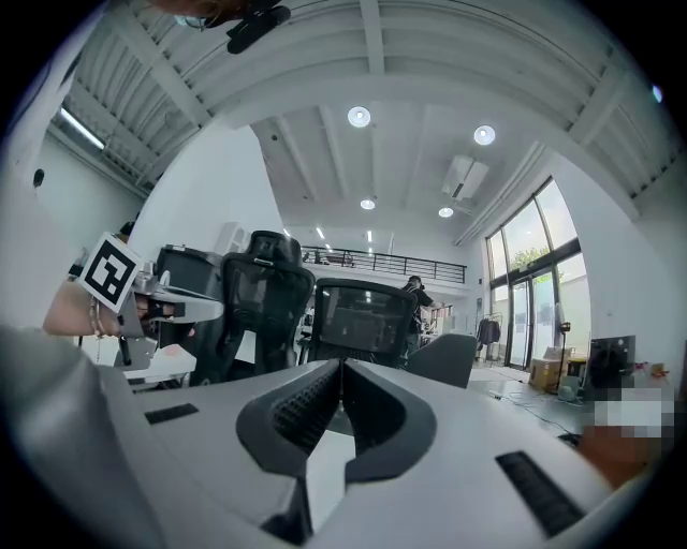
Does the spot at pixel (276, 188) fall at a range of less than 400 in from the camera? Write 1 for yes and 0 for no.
1

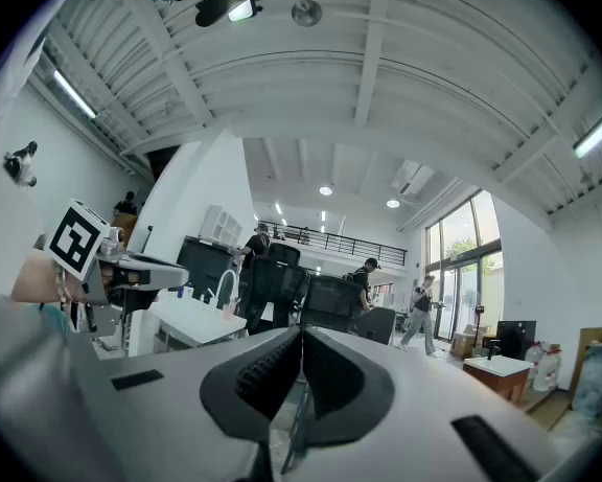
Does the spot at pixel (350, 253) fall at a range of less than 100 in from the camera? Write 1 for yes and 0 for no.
0

